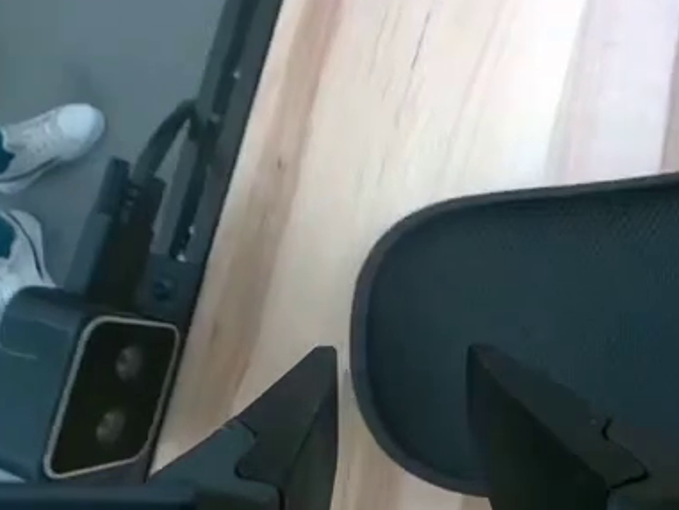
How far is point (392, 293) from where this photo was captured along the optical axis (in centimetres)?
14.6

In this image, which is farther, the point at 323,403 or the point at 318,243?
the point at 318,243

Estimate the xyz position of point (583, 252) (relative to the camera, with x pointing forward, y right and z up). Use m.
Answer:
(0.140, 0.060, 0.001)

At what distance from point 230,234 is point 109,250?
46 mm

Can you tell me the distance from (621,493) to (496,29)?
0.539ft

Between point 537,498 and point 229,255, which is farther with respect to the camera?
point 229,255

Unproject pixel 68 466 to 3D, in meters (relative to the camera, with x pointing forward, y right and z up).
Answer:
(0.146, -0.069, -0.054)

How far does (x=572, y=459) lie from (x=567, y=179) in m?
0.127

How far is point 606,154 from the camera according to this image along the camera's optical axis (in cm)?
17.4

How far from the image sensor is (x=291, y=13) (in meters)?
0.205

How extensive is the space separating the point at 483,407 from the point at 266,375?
10.3 centimetres

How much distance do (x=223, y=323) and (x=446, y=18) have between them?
0.125 metres

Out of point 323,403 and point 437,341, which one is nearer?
point 323,403

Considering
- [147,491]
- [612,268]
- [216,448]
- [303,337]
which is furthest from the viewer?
[303,337]

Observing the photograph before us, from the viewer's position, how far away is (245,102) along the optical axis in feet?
0.668

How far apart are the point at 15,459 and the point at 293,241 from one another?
9.8cm

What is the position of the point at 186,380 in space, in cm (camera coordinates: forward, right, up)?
(18.8, -5.0, -4.1)

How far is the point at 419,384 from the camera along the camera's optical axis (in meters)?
0.140

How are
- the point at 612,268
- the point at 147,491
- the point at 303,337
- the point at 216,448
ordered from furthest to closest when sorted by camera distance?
the point at 303,337, the point at 612,268, the point at 216,448, the point at 147,491

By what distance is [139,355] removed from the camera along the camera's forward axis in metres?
0.165

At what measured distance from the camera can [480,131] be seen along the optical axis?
18.3 centimetres

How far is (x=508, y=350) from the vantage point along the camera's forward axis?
0.138 meters

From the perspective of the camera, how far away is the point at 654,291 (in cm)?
13.4
